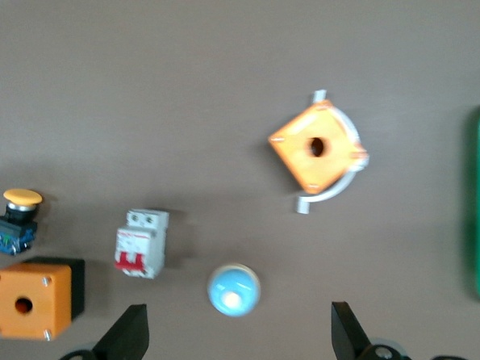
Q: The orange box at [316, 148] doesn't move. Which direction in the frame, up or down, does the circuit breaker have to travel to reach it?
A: up
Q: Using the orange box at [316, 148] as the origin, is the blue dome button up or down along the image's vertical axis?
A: down
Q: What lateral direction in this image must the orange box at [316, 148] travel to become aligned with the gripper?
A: left
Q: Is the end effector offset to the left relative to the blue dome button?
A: no
